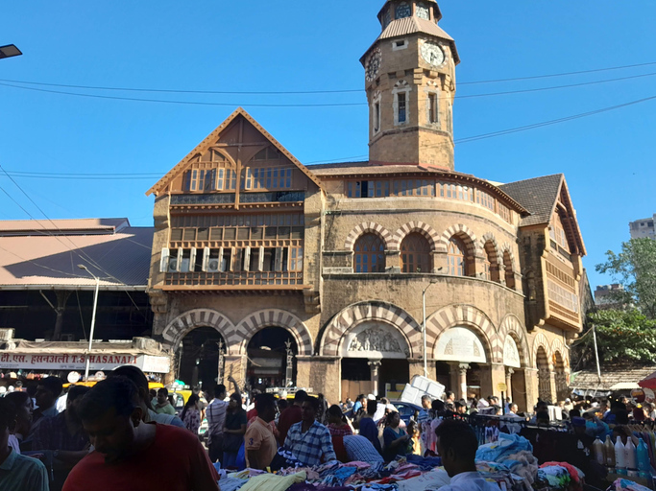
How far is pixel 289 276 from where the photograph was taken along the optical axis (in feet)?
92.6

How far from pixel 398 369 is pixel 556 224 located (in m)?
15.7

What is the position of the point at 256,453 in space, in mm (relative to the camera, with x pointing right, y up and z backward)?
(-916, -2679, -7470)

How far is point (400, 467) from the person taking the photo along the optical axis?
20.3 ft

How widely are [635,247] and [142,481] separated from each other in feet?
166

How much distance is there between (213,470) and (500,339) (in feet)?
92.3

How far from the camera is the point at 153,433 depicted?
2806mm

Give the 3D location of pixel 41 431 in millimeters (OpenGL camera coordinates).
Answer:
(-2846, -1848, -5715)

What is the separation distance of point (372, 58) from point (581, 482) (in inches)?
1285

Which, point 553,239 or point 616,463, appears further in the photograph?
point 553,239

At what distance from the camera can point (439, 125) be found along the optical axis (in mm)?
33526

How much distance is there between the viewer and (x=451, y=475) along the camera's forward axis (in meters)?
4.37

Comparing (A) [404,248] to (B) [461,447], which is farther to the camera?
(A) [404,248]

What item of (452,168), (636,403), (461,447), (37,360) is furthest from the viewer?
(452,168)

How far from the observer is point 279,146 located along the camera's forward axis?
29.9 meters

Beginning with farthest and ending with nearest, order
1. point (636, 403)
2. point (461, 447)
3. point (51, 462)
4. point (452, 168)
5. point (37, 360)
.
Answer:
1. point (452, 168)
2. point (37, 360)
3. point (636, 403)
4. point (51, 462)
5. point (461, 447)

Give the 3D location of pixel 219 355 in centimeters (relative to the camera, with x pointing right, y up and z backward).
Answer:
(-537, -544, -2865)

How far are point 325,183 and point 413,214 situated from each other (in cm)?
486

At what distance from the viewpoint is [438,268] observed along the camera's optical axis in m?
28.7

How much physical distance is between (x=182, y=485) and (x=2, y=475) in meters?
1.67

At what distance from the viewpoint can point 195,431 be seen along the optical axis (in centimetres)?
1053

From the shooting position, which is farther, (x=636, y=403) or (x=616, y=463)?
(x=636, y=403)

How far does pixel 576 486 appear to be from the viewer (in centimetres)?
627
